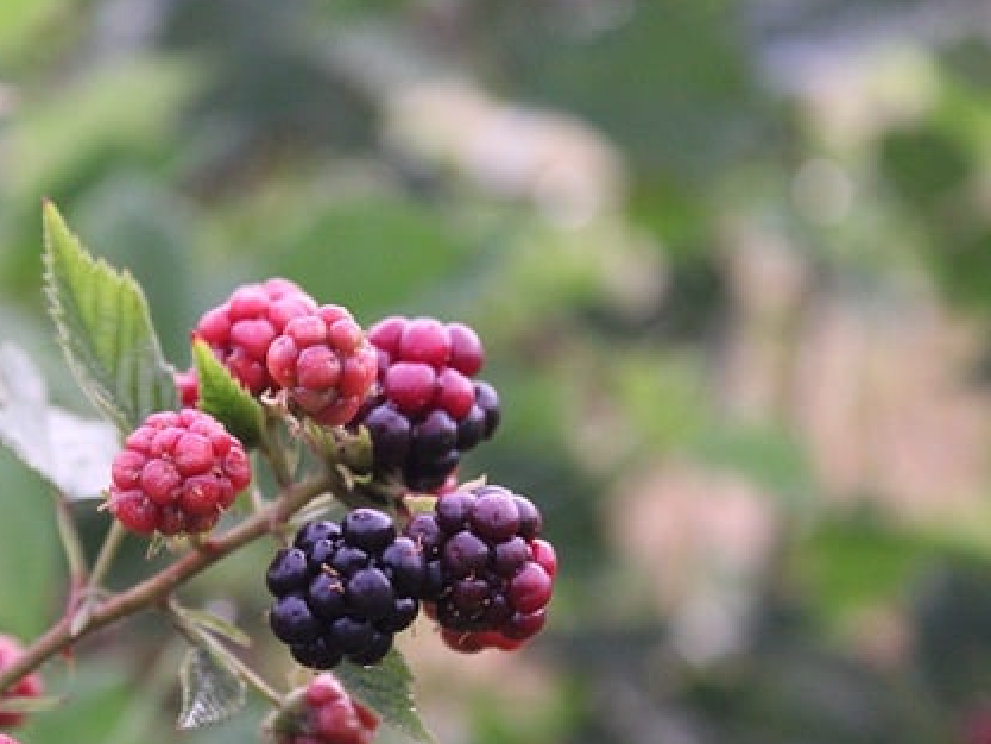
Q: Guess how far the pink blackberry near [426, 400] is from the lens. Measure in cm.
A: It's about 36.0cm away.
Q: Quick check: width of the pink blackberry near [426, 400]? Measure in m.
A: I'd say 0.016m.
